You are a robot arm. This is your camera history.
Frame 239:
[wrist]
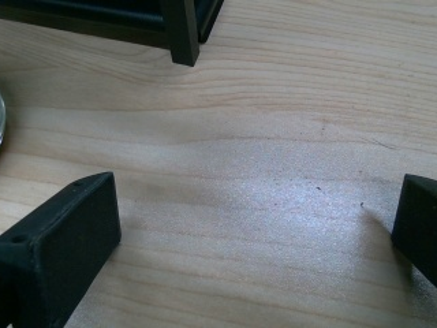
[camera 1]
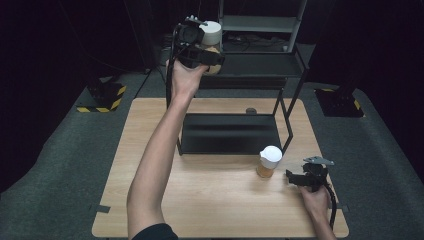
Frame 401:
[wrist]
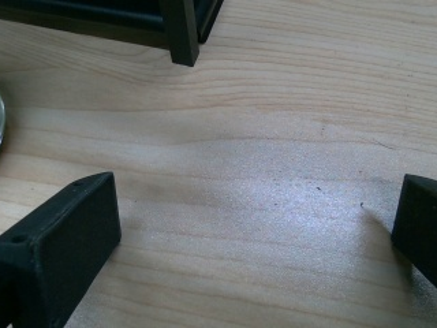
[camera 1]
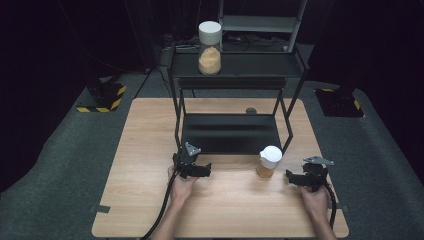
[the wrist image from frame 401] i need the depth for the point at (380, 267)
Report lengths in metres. Maybe 0.126 metres.
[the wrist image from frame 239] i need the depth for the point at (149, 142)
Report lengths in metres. It's roughly 0.158 metres from the lens.
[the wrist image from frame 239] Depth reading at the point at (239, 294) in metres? It's roughly 0.127 metres from the lens.
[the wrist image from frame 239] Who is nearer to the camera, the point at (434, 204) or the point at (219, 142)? The point at (434, 204) is nearer the lens.
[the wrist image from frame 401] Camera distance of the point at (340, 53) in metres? The point at (340, 53) sits about 0.173 metres away.
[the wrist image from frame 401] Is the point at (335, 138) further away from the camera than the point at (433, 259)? yes
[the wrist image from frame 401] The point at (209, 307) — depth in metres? It's roughly 0.126 metres from the lens.
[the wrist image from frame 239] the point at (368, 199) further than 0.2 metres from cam no
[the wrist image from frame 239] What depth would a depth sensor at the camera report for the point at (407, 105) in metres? Maybe 0.156 metres.
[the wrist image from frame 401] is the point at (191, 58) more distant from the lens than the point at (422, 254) yes
